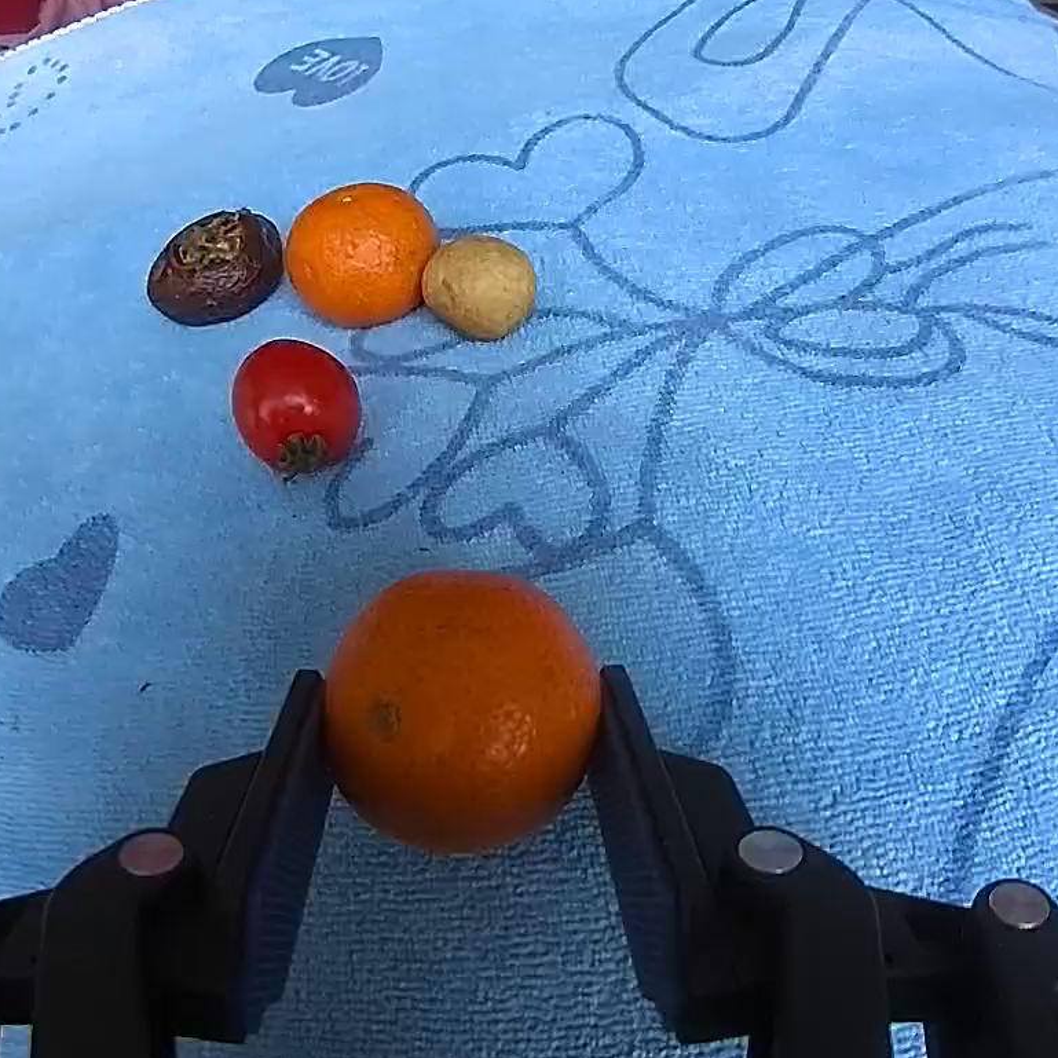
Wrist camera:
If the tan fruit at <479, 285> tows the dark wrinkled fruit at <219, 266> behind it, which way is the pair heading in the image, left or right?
right
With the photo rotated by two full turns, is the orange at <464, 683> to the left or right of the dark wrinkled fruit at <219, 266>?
right
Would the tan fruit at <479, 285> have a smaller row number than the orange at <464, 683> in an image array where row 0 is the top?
yes
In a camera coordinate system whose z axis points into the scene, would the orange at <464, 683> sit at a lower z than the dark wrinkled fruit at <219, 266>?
yes
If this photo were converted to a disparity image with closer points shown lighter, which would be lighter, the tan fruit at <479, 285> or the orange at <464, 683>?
the orange
